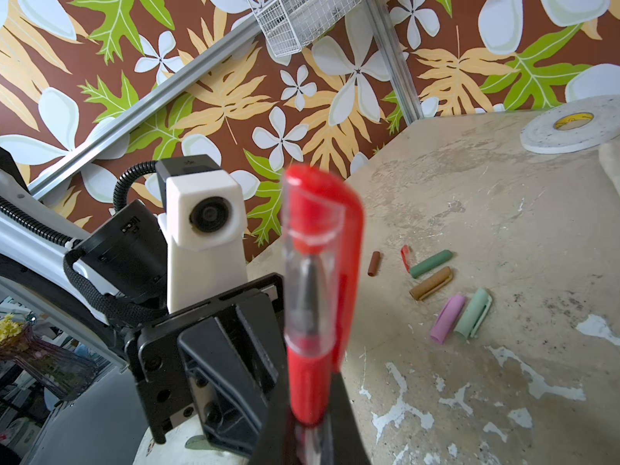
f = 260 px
I need the actual distance from the spot at pixel (576, 26) to the spot at pixel (333, 73), not the on-screen one.
[a] 44.5cm
[b] 68.2cm
[a]
Taking depth into account, what's the distance between the spot at pixel (7, 82) and the spot at pixel (43, 81)?
[a] 2.9cm
[b] 5.4cm
[c] 10.1cm
[b]
Checking: how far is the spot at pixel (68, 80) from my camera right now?
[a] 49.3cm
[b] 80.2cm
[c] 30.3cm
[a]
Measured from the camera, is the spot at pixel (333, 73) farther than the spot at pixel (576, 26)?
[a] No
[b] Yes
[b]
